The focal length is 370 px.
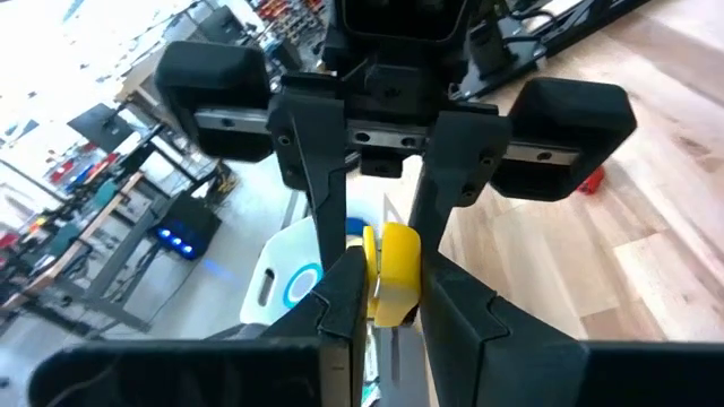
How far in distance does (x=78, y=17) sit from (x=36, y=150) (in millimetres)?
1586

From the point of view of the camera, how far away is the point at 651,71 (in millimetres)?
400

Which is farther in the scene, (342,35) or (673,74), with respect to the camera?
(673,74)

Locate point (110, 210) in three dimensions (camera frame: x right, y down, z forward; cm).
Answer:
(-227.4, 3.5, 324.4)

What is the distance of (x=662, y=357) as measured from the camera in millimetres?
34

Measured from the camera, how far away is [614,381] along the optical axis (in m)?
0.035

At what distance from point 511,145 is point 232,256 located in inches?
126.33

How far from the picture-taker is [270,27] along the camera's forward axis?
4958mm

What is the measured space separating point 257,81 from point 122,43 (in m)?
5.381

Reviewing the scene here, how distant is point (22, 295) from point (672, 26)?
3987 millimetres

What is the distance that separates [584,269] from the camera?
11.80 inches

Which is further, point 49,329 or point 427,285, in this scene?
point 49,329

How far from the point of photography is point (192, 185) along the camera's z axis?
13.771ft

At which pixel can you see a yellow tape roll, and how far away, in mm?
(391, 271), 90 mm

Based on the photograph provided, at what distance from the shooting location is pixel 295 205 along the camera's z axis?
3041 millimetres

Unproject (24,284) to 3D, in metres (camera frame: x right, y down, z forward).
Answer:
(-2.699, 0.615, 2.875)

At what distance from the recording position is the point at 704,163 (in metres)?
0.297

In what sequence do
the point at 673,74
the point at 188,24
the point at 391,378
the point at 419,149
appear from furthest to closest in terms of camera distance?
the point at 188,24
the point at 673,74
the point at 391,378
the point at 419,149
